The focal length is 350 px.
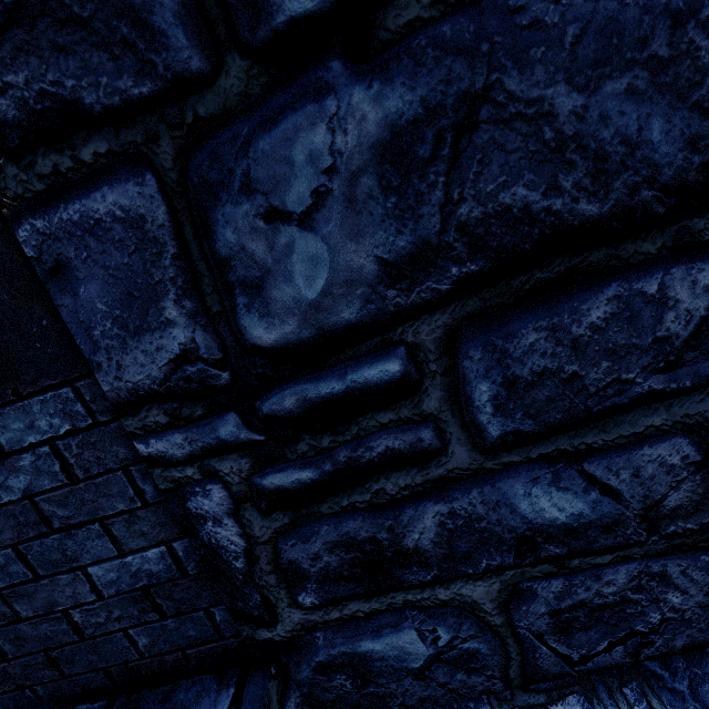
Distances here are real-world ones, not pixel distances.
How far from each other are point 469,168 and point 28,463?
1.52 metres

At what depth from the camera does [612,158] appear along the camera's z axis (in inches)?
32.2

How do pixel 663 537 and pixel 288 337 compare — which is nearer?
pixel 288 337

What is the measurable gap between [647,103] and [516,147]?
29cm

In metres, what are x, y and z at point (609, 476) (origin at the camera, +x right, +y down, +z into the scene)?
(0.75, 0.36, 1.05)

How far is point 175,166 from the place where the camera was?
2.73 feet

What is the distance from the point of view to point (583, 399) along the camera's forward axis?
0.98 m

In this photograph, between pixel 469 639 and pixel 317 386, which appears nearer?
pixel 317 386

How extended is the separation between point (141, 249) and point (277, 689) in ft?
4.75

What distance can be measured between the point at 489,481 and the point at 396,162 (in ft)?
2.98

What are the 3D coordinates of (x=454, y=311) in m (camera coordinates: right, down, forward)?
(0.26, -0.11, 0.92)

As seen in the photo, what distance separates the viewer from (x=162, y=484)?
1.10m

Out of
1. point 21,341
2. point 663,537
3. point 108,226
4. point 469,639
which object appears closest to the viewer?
point 108,226

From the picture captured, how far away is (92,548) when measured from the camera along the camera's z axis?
3.90ft

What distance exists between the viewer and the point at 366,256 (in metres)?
0.88

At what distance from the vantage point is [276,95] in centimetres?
79

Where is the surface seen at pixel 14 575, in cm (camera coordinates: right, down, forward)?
(-117, 76, 122)

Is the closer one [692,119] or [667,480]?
[692,119]

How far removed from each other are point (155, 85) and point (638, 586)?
77.3 inches

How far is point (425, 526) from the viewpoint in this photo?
1103mm

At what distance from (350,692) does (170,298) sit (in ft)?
4.99

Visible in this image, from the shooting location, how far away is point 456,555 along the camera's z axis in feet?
3.71

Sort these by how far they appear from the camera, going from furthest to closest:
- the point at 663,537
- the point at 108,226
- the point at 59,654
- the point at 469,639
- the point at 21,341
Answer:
the point at 59,654
the point at 469,639
the point at 663,537
the point at 21,341
the point at 108,226
